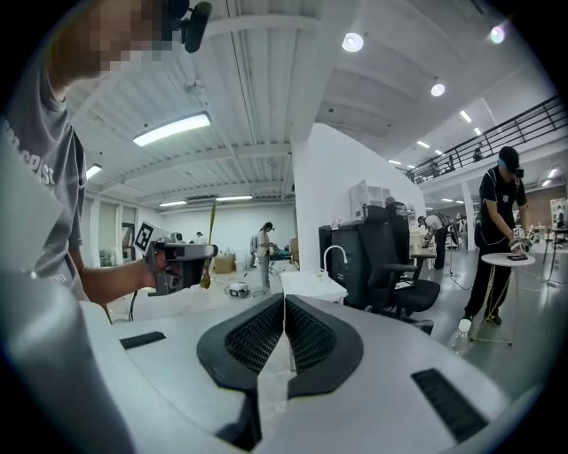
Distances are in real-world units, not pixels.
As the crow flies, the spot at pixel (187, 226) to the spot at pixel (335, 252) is 5.05 m.
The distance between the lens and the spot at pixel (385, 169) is 2.74 m.
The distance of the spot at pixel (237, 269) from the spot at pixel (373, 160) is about 5.29 m.
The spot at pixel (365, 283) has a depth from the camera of 1.21 m.
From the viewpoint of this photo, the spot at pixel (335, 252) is 1.62 m away.
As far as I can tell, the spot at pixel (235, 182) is 3.59 m from the camera.
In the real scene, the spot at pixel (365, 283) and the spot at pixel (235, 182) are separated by 3.77 m, point to point.
